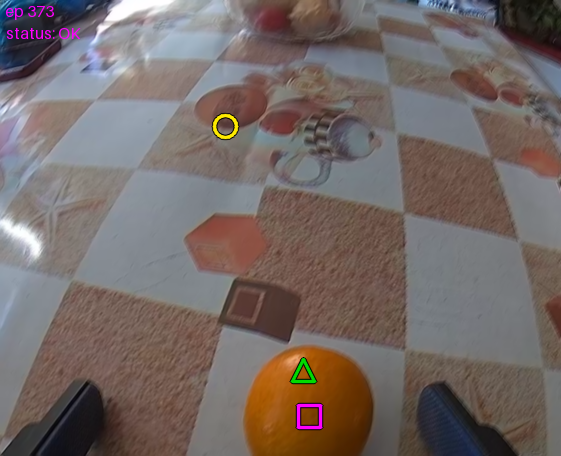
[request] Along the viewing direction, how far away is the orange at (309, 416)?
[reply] 0.082 m
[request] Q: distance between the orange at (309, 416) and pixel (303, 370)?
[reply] 0.012 m
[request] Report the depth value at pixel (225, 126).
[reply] 0.201 m
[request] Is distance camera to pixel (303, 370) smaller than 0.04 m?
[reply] No
